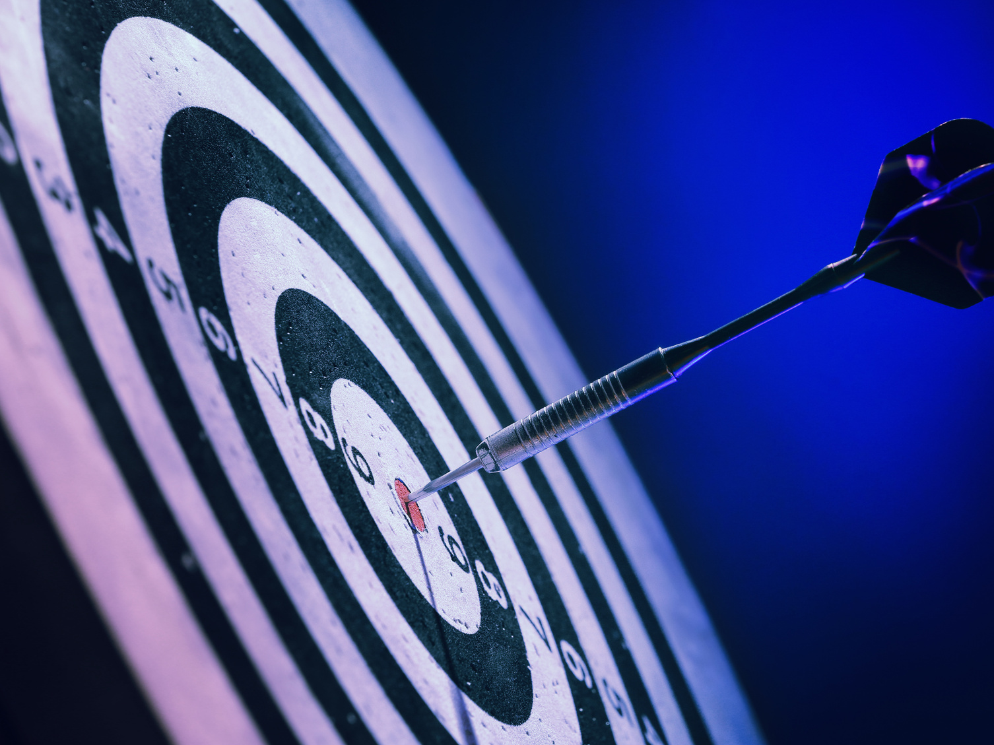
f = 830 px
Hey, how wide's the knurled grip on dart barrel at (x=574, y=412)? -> Close to 0.7 cm.
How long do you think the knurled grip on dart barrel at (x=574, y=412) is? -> 4.0 cm end to end.
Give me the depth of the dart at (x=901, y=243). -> Somewhere near 15.4 cm.
